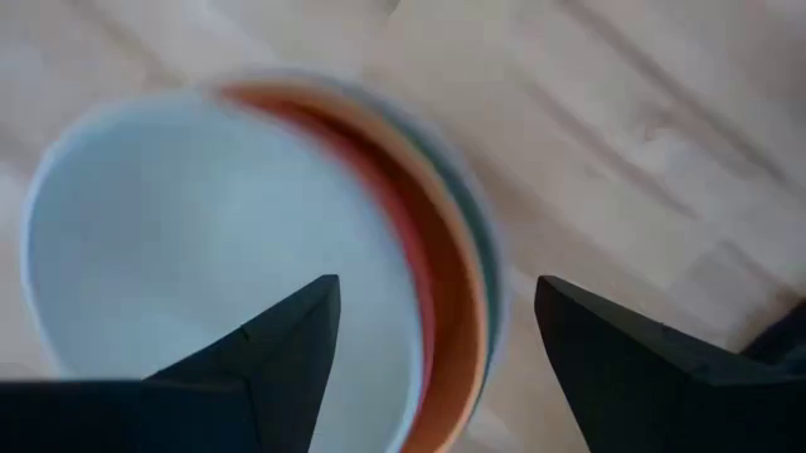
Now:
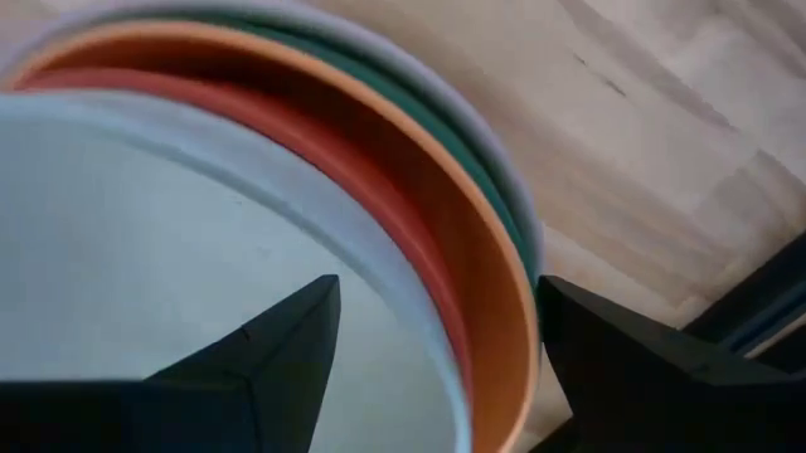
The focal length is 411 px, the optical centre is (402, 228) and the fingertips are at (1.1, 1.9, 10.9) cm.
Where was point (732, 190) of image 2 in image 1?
[703, 272]
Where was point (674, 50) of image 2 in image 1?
[637, 151]
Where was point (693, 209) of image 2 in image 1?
[668, 285]
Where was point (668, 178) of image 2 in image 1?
[645, 255]
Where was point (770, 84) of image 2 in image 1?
[721, 184]
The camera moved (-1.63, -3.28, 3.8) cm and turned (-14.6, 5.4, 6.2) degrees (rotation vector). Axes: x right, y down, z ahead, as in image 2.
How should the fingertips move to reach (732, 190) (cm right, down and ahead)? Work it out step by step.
Same point in image 1: (703, 272)
Lens distortion: small
Corrected for the turn = (703, 272) rotated by (14.6, -5.4, -6.2) degrees = (648, 138)
Parallax in x = 648 − 732 = -84 px
Pixels from centre = 648 − 402 = 246 px
Depth = (focal length × move right − pixels from centre × move ahead) ÷ parallax = (411 × (-1.63) − 246 × 3.8) ÷ (-84) = (-669.93 − 934.8) ÷ (-84) = -1604.73 ÷ (-84) = 19.1 cm
Right of the camera ≈ 15.6 cm
Down from the camera ≈ -1.8 cm
Offset = (right, down, depth) − fingertips = (15.6, -1.8, 19.1) − (1.1, 1.9, 10.9) = (14.5, -3.7, 8.2) cm
Would closing now pinch that exact spot? no
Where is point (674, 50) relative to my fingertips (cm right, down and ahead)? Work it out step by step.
Same point in image 1: (637, 151)
Lens distortion: small
Corrected for the turn = (637, 151) rotated by (14.6, -5.4, -6.2) degrees = (591, 17)
Parallax in x = 591 − 674 = -83 px
Pixels from centre = 591 − 402 = 189 px
Depth = (focal length × move right − pixels from centre × move ahead) ÷ parallax = (411 × (-1.63) − 189 × 3.8) ÷ (-83) = (-669.93 − 718.2) ÷ (-83) = -1388.13 ÷ (-83) = 16.7 cm
Right of the camera ≈ 11.2 cm
Down from the camera ≈ -7.3 cm
Offset = (right, down, depth) − fingertips = (11.2, -7.3, 16.7) − (1.1, 1.9, 10.9) = (10.1, -9.2, 5.8) cm
Would closing now pinch that exact spot? no
